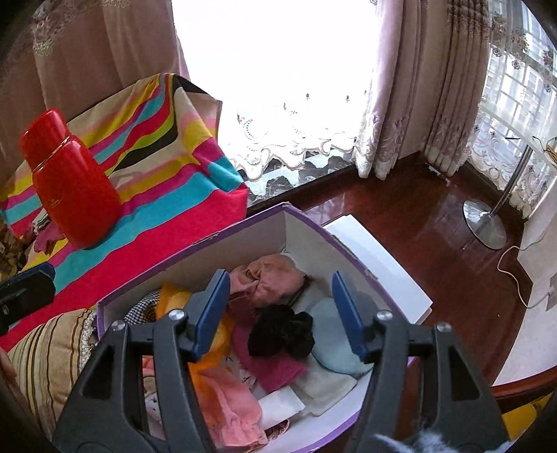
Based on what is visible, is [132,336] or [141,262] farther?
[141,262]

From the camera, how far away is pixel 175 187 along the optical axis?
1.071ft

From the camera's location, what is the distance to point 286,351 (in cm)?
20.4

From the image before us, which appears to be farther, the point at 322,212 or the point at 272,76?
the point at 322,212

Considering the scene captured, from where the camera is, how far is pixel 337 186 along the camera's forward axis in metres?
1.229

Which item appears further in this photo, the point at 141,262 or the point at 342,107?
the point at 342,107

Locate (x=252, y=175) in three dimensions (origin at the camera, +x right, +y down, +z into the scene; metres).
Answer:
(-0.143, -0.205, 1.023)

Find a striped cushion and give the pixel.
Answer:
[45,352]

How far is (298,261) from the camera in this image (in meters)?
0.328

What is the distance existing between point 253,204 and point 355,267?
86.8 centimetres

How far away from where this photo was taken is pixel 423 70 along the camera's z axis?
2.367 feet

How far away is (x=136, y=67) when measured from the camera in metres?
0.417

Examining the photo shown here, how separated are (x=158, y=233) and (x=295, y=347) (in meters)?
0.228

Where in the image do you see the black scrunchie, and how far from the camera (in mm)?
(282, 335), 200 mm

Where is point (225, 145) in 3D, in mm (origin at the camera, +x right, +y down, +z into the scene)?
(-231, -301, 832)

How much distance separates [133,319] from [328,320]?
23.9cm

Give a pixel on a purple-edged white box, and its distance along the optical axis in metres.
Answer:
[306,223], 0.259 metres

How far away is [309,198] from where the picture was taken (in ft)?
3.889

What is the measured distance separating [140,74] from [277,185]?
33.11 inches

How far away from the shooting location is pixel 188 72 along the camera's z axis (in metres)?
0.519
